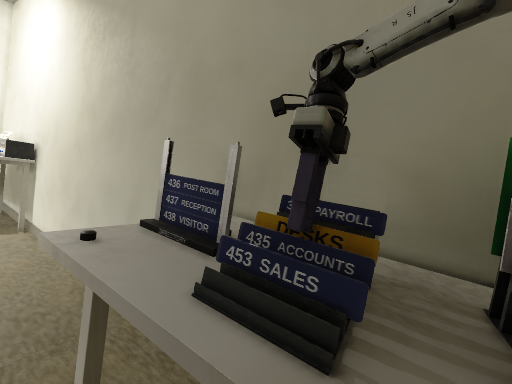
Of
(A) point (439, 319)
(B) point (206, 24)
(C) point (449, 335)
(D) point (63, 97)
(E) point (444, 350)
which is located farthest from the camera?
(D) point (63, 97)

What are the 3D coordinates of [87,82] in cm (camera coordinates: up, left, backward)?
(86.1, 132.5, -179.1)

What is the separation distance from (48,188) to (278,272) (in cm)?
272.7

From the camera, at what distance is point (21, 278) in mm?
1557

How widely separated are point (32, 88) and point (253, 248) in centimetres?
349.2

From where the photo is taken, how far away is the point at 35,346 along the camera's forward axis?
3.453ft

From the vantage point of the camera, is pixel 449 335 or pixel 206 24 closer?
pixel 449 335

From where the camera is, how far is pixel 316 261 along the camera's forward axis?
339mm

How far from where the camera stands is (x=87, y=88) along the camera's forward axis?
178.8 centimetres

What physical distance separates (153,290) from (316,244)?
0.792 feet

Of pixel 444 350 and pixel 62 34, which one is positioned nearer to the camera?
pixel 444 350

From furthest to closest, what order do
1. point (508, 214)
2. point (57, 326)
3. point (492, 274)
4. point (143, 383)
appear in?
1. point (57, 326)
2. point (143, 383)
3. point (492, 274)
4. point (508, 214)

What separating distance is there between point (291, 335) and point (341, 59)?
37.6 cm

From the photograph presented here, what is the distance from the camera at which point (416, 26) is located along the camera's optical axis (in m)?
0.273

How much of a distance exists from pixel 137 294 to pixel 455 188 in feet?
2.516

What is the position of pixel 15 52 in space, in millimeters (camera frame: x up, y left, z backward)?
(1781, 3070, -2909)

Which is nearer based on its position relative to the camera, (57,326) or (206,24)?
(206,24)

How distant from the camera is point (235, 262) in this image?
1.157ft

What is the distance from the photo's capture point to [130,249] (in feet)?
1.456

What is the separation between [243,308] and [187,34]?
1.370 metres

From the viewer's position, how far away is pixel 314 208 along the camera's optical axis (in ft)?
1.228

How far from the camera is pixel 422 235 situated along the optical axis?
642 mm

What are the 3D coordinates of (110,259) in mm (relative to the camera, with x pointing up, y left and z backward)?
(-115, 248, -388)
